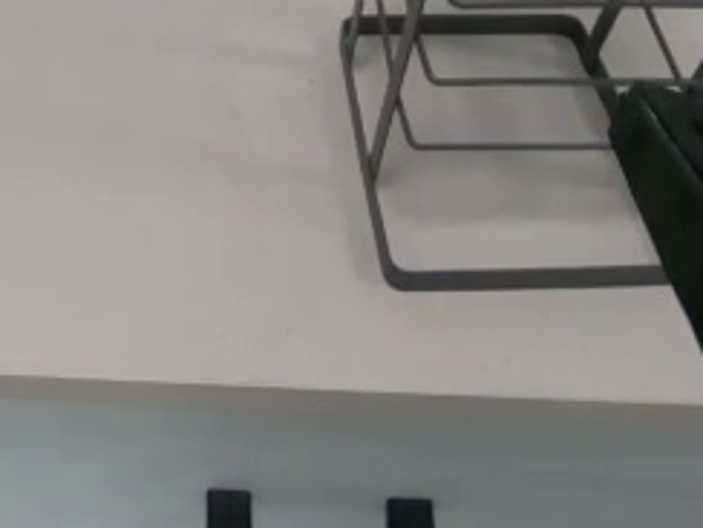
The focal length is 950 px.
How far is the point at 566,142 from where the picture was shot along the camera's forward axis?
42.0 cm

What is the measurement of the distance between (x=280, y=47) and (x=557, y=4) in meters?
0.133

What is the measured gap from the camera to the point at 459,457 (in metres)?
0.407

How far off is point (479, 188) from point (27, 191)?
183mm

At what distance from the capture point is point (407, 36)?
0.321m

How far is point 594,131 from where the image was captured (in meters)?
0.427

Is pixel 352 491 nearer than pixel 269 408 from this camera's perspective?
No

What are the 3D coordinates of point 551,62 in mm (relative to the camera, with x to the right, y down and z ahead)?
(91, -94, 452)

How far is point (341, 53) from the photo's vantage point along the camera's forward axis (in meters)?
0.437

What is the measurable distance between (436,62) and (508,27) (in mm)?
44

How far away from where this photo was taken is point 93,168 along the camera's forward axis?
1.237ft

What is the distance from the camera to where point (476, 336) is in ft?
1.160

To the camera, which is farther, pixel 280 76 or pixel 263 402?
pixel 280 76

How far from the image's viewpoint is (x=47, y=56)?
0.416 meters

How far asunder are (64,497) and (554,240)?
0.238 metres

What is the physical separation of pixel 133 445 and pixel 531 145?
207mm

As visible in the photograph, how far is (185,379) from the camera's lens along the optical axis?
1.061 ft

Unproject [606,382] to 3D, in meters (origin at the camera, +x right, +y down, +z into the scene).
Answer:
(0.086, 0.040, 0.350)

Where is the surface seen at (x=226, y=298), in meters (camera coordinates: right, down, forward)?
(-0.047, 0.013, 0.347)

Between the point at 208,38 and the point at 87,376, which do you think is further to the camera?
the point at 208,38

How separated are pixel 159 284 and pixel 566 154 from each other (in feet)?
0.597
